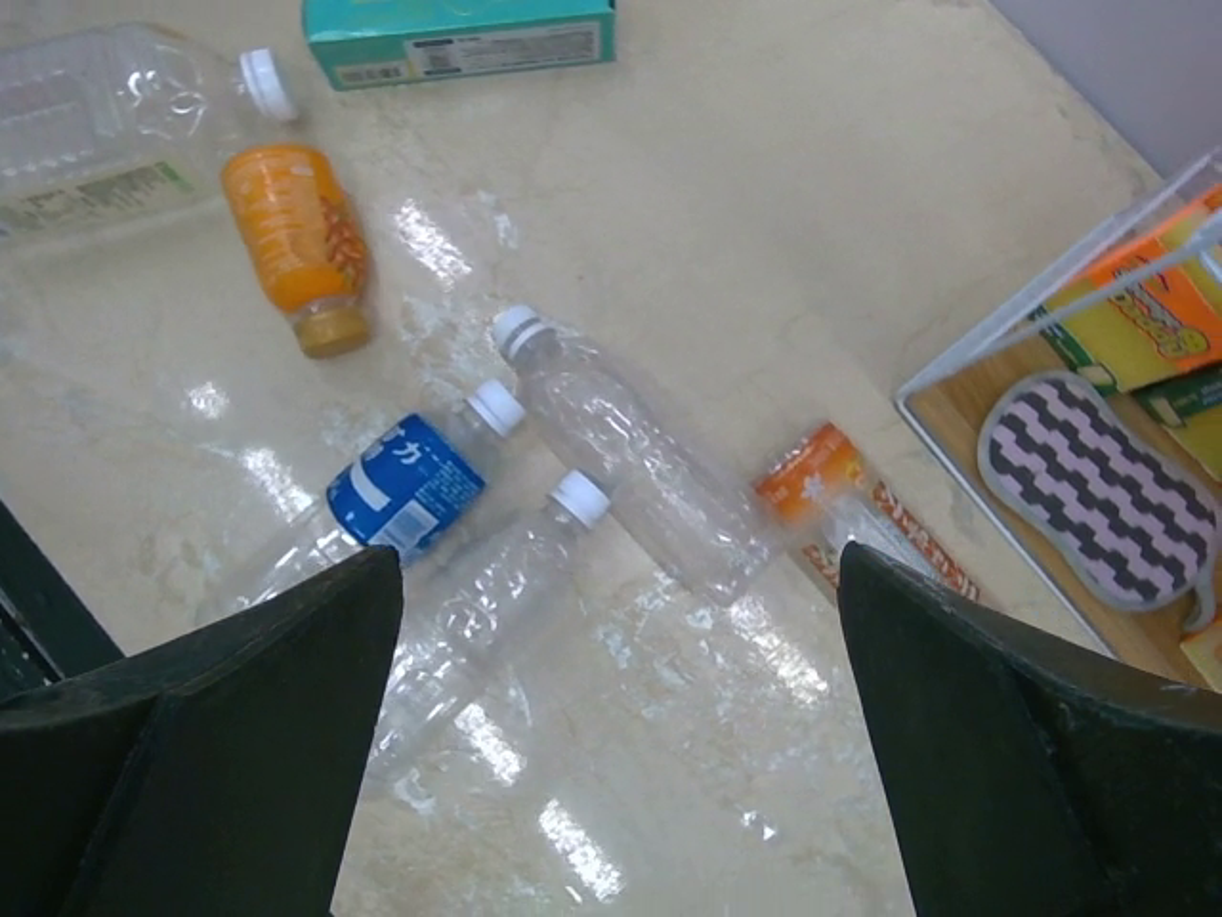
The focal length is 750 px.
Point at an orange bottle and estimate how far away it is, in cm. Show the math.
Location: (298, 228)
Edge pixels: (266, 146), (347, 350)
Apparent span = sqrt((347 - 266)**2 + (350 - 146)**2) = 219 px
Actual span ~ 12.0 cm
Distance from the camera = focal length * actual span / apparent span = 750 * 12.0 / 219 = 41.1 cm
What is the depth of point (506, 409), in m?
0.426
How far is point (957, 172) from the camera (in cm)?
49.4
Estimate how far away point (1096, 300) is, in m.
0.411
